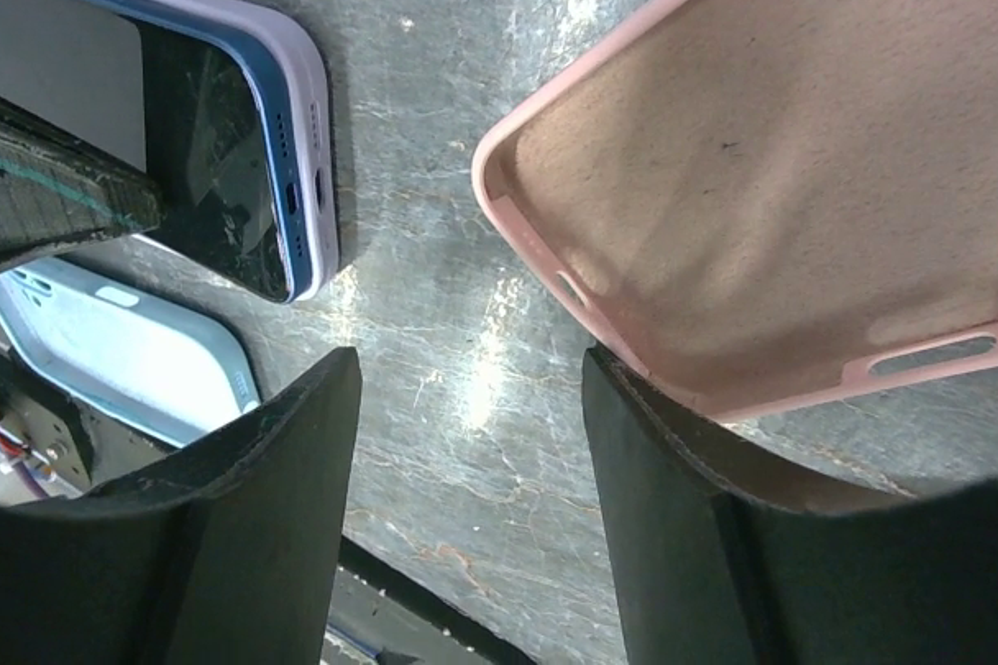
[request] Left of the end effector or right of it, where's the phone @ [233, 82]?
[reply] left
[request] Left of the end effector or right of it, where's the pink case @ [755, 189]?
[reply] right
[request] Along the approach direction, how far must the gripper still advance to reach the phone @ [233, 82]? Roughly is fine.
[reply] 0.04 m
